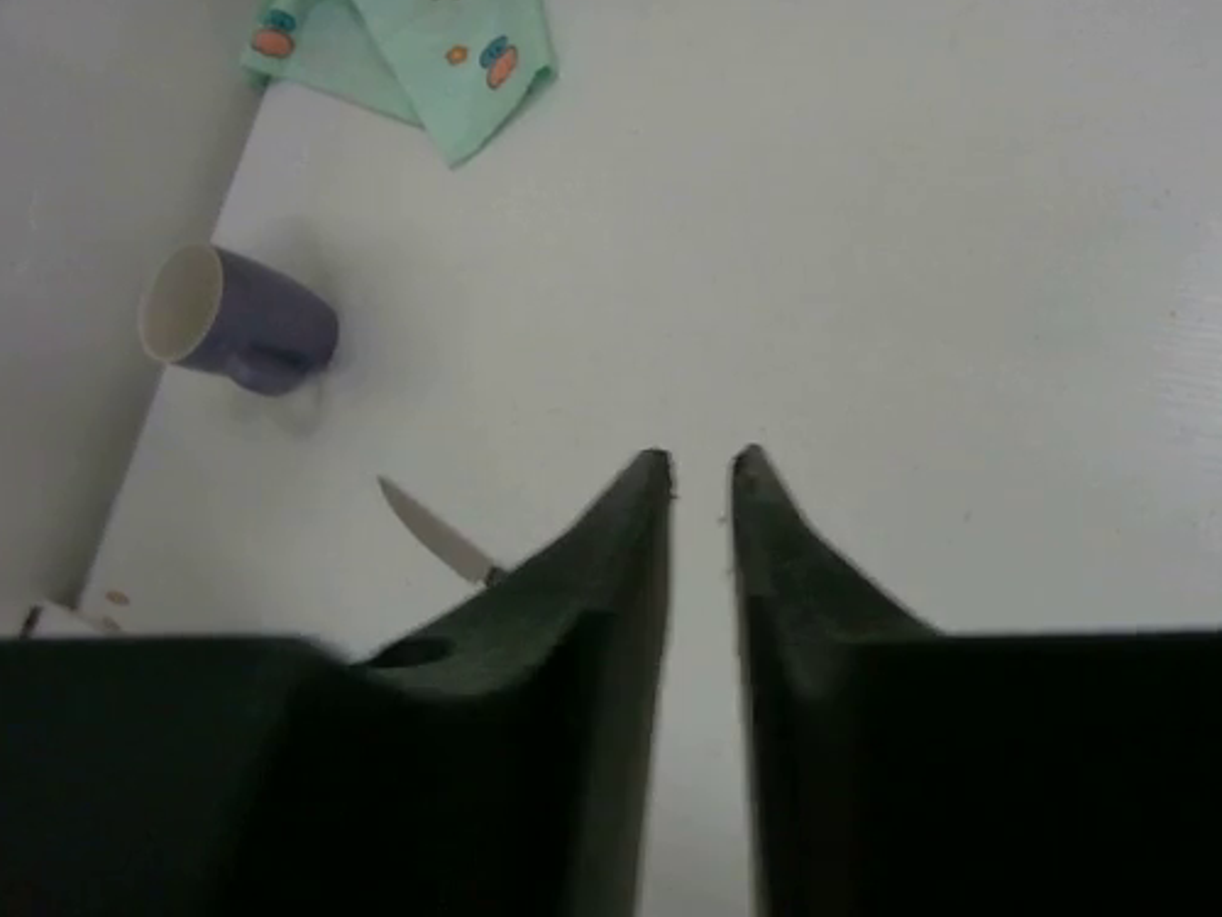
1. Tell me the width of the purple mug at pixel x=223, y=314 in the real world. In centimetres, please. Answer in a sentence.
The physical width of the purple mug at pixel x=223, y=314 comes out to 7.5 centimetres.
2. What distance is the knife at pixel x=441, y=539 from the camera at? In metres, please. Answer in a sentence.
The knife at pixel x=441, y=539 has a depth from the camera of 0.588 metres.
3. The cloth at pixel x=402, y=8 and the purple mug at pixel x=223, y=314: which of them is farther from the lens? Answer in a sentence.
Between the cloth at pixel x=402, y=8 and the purple mug at pixel x=223, y=314, the more distant from the lens is the cloth.
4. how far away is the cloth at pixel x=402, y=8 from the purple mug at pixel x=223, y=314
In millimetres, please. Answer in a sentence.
The distance of the purple mug at pixel x=223, y=314 from the cloth at pixel x=402, y=8 is about 297 millimetres.
